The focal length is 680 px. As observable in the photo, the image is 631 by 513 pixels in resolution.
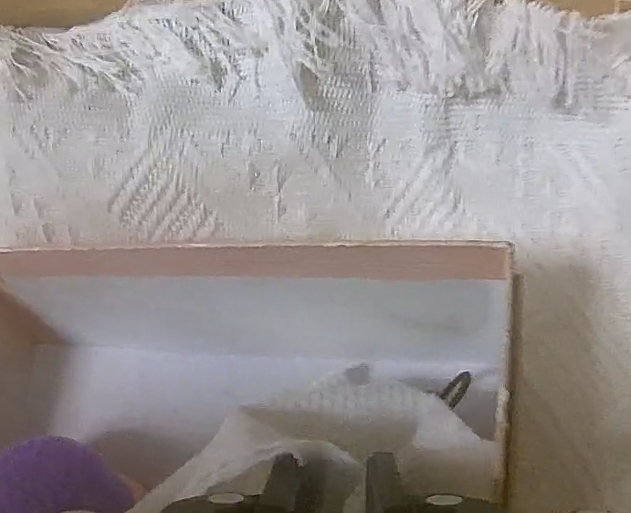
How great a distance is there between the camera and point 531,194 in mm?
233

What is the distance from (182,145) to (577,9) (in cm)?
14.1

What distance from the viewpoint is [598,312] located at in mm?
214

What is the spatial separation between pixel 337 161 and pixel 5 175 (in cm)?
12.5

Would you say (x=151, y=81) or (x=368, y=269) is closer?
(x=368, y=269)

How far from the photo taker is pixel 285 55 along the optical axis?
220 mm

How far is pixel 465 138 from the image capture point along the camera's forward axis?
23.6 centimetres

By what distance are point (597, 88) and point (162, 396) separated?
18.7 cm

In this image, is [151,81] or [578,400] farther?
[151,81]

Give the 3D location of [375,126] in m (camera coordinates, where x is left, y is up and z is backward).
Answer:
(-0.021, 0.046, -0.236)

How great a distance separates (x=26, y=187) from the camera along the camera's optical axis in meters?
0.238

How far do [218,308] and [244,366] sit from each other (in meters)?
0.031

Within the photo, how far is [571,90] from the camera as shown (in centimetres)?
21.8

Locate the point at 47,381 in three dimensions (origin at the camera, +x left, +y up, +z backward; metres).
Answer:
(0.108, -0.048, -0.255)

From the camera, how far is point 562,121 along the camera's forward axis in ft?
0.746

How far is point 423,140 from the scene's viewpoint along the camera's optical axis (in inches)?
9.34

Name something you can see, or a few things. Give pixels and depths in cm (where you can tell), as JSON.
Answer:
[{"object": "pink-rimmed white box", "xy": [232, 261], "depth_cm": 19.1}, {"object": "white fringed cloth", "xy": [414, 146], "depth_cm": 23.8}, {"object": "purple woolly ball", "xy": [41, 485], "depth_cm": 19.3}, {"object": "crumpled white cloth", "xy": [377, 413]}]
